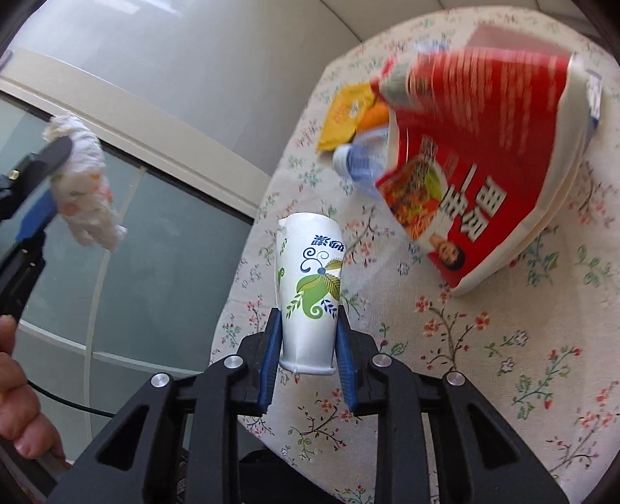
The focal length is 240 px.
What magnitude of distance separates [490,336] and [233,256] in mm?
347

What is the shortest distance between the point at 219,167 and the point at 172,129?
0.09 meters

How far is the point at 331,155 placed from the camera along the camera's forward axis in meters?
0.27

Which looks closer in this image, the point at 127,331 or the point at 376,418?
the point at 376,418

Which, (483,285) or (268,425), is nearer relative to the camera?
(483,285)

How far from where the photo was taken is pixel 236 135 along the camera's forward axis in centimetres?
45.0

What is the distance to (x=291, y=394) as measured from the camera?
0.634ft

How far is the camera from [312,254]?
0.11 m

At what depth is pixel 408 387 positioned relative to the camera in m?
0.06

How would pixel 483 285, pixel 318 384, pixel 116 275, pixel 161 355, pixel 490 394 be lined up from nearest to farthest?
pixel 490 394 → pixel 483 285 → pixel 318 384 → pixel 116 275 → pixel 161 355

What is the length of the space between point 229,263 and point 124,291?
0.17 m

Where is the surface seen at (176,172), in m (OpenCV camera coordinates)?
(-0.175, -0.105, 0.274)

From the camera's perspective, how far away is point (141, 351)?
0.25 meters

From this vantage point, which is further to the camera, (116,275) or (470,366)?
(116,275)

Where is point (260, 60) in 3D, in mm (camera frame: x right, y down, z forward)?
(-119, -469, 455)

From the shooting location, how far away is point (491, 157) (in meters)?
0.07

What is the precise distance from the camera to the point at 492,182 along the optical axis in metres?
0.09

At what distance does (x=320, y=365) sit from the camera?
93 mm

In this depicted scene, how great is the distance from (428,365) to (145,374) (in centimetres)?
33.6

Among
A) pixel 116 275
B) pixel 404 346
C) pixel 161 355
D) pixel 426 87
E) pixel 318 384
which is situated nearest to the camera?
pixel 426 87

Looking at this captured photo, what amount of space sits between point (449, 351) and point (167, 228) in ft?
1.11

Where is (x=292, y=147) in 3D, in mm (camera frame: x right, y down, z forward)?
(-27, -159, 350)

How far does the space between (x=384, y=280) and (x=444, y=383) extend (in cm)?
11.7
